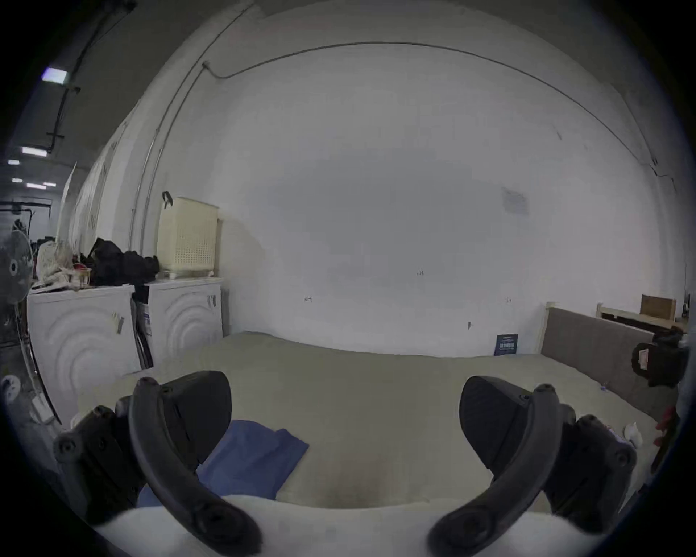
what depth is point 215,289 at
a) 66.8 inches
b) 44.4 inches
b
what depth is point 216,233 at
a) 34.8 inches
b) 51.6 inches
b
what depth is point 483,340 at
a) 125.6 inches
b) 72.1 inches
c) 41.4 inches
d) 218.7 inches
c
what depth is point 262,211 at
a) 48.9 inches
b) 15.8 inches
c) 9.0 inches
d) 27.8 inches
a
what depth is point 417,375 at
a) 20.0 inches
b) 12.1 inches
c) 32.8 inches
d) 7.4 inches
c
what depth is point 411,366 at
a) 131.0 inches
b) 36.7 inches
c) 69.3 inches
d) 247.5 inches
b
